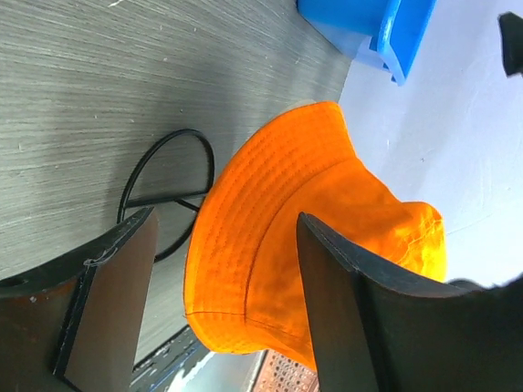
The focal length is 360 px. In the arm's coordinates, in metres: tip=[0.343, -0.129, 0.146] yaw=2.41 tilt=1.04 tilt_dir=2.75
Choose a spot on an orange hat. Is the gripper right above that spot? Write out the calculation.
Orange hat: at (298, 166)
Going straight down, the gripper lands at: (29, 132)
Offset right in the picture: about 0.119 m
Offset up in the picture: about -0.043 m
Picture right, in the arm's axes = (cos(yaw), sin(yaw)) = (cos(2.41), sin(2.41)) = (-0.744, 0.668)
Picture up, in the arm's axes = (-sin(yaw), cos(yaw)) = (-0.668, -0.744)
Move = offset right * picture right + offset up * picture up = 0.119 * (-0.744, 0.668) + (-0.043) * (-0.668, -0.744) = (-0.060, 0.111) m
Goal = tip + move = (0.343, -0.129) + (-0.060, 0.111) = (0.283, -0.018) m
Distance to move = sqrt((-0.060)^2 + 0.111^2) = 0.126 m
Lined up (within 0.02 m)? 0.126 >= 0.02, so no
